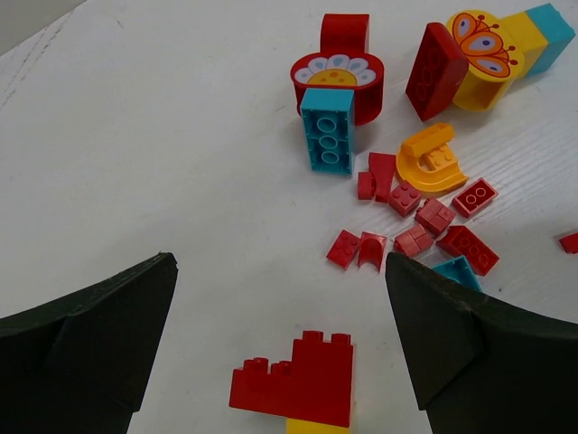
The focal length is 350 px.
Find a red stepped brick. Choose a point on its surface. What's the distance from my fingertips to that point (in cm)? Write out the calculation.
Where the fingertips would meet: pixel (277, 260), depth: about 14.9 cm
Red stepped brick: pixel (299, 389), depth: about 17.9 cm
Ahead = object depth - fingertip depth = 17.9 - 14.9 = 3.0 cm
Right of the fingertips: about 1.0 cm
Down from the fingertips: about 6.9 cm
Straight-line distance = sqrt(ahead^2 + right^2 + down^2) = sqrt(3.0^2 + 1.0^2 + 6.9^2) = 7.6 cm
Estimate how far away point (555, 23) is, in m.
0.233
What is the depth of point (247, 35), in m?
0.334
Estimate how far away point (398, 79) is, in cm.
28.4
